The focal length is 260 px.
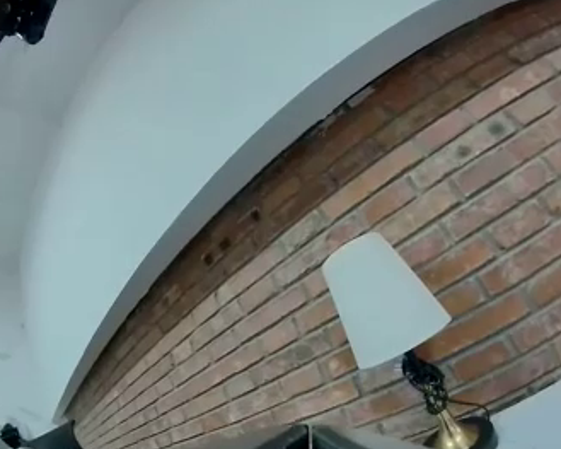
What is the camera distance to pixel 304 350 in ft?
1.724

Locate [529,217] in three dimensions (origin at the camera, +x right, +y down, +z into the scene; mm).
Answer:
(440, -44, 357)

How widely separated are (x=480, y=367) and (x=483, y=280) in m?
0.162

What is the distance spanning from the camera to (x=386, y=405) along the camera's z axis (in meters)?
0.402

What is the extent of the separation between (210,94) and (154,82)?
1.213 feet

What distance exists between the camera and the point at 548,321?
0.293 metres

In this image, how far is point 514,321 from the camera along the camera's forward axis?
327mm

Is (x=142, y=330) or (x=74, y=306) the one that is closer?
(x=142, y=330)

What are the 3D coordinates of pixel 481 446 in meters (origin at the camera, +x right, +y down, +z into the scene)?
(0.285, 0.291, 0.207)

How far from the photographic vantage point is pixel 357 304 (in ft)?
1.129

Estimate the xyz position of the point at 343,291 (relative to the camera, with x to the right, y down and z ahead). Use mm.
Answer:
(94, 96, 366)

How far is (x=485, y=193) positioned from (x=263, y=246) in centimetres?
49.3

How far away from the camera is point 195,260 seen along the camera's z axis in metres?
0.769

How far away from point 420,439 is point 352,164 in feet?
1.958

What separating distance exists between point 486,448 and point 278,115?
67.0cm

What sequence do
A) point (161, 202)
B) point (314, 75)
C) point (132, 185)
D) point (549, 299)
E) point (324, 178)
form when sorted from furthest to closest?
point (132, 185)
point (161, 202)
point (324, 178)
point (314, 75)
point (549, 299)

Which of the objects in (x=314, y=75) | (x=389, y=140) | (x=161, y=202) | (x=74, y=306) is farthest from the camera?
(x=74, y=306)

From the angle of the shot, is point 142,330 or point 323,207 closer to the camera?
point 323,207

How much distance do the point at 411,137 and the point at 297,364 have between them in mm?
554

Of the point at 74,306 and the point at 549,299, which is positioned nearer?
the point at 549,299

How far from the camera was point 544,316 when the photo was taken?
0.981ft

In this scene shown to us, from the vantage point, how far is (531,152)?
0.377 m

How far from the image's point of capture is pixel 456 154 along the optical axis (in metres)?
0.455
